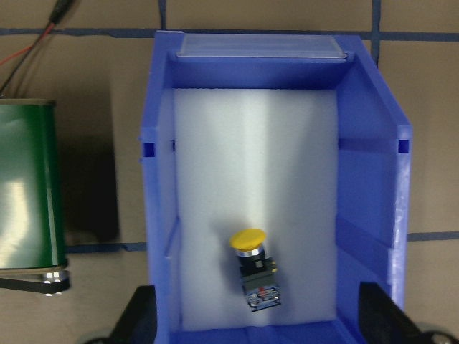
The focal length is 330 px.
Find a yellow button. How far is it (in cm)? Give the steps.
Position in the image: (247, 239)
Endpoints: (230, 240), (264, 240)
Size in the image = 264 - 230 = 34 px
Real size ≈ 3.5 cm
Distance = focal length * real size / size in the image = 330 * 3.5 / 34 = 34.0 cm
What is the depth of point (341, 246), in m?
0.355
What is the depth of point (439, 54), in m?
0.385
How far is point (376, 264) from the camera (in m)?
0.289
